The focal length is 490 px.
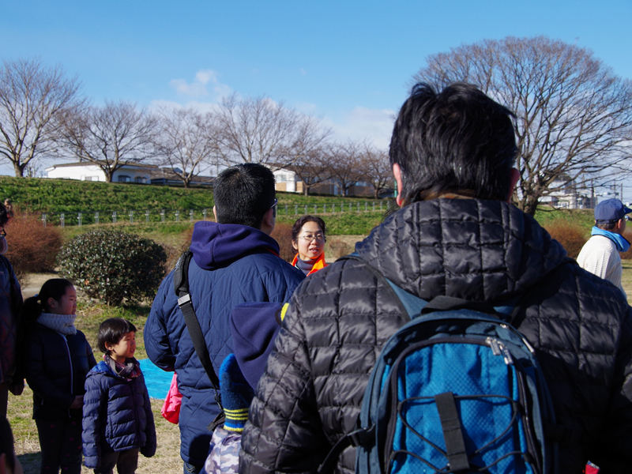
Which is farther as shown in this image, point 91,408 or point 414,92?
point 91,408

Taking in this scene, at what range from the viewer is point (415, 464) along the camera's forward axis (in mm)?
984

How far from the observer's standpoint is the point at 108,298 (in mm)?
9271

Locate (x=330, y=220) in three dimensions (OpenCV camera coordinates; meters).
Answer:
(0.88, -0.98, 29.73)

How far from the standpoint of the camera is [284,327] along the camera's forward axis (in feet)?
3.85

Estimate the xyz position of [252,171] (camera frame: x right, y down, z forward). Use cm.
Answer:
(-30, -30, 227)

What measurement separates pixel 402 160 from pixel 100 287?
8.99 m

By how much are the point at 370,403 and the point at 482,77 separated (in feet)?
74.9

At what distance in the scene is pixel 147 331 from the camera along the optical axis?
2367 mm

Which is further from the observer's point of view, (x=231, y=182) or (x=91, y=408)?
(x=91, y=408)

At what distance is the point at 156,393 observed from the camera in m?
5.51

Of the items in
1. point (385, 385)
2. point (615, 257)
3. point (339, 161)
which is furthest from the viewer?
point (339, 161)

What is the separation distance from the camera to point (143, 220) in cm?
2460

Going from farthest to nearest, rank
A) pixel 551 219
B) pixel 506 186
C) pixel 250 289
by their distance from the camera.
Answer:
pixel 551 219
pixel 250 289
pixel 506 186

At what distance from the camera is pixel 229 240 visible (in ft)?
6.86

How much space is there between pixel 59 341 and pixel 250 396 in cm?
241

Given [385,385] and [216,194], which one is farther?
[216,194]

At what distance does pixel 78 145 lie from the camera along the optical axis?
1441 inches

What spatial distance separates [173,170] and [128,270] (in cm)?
3372

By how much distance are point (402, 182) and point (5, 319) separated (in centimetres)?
314

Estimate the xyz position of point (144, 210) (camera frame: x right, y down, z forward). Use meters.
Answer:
(-9.56, -1.48, 27.12)

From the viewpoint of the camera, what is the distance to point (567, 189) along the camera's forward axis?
72.1 feet

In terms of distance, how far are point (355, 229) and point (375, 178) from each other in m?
21.3
